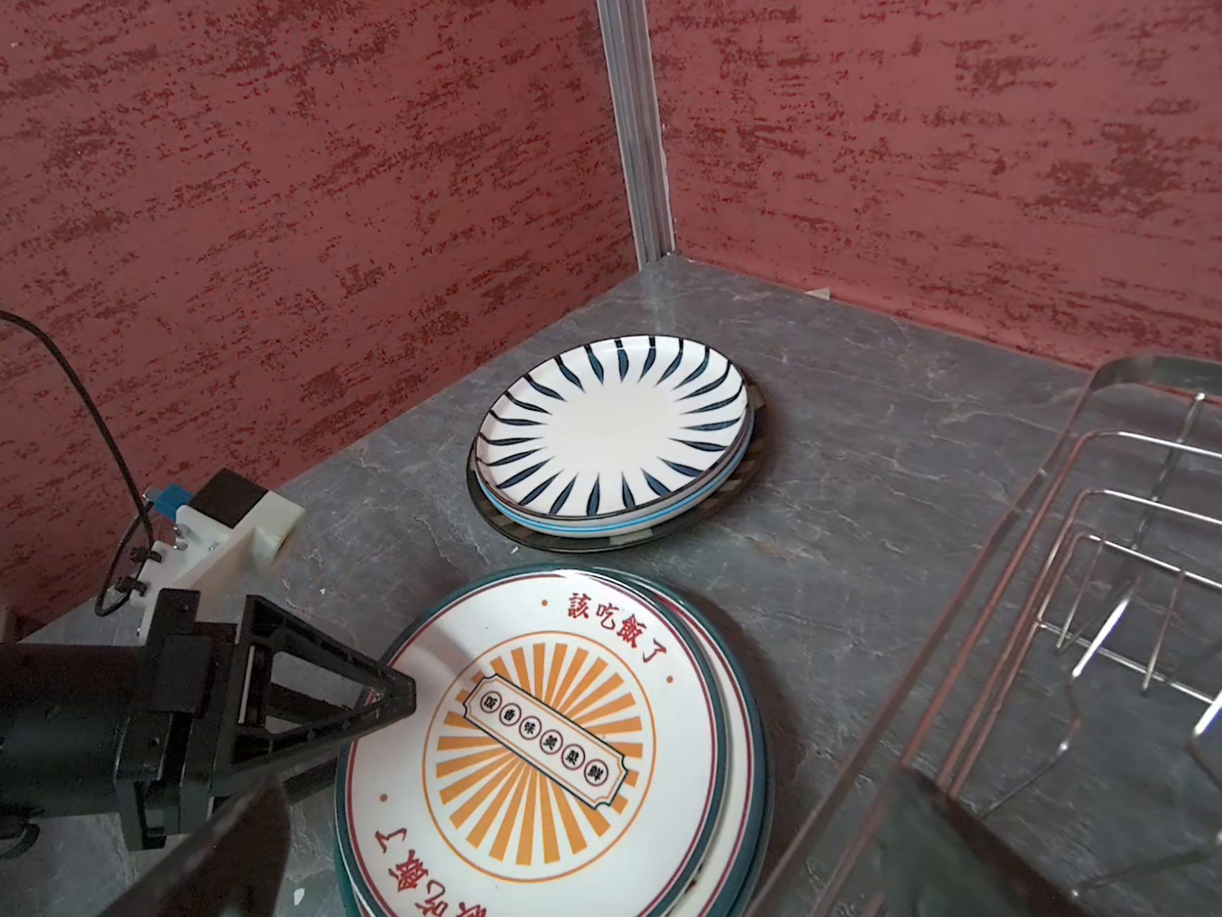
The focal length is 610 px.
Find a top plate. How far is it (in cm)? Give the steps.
Pixel: (618, 423)
Endpoints: (476, 464), (746, 389)
Size in the image = √((746 - 476)² + (464 - 389)²) = 280 px
Physical size ≈ 20.4 cm
Distance from the camera = focal length · physical size / size in the image = 610 · 20.4 / 280 = 44.4 cm
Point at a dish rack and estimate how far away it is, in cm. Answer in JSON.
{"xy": [1175, 678], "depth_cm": 26.8}
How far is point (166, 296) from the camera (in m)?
0.49
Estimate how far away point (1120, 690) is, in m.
0.27
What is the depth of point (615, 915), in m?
0.23
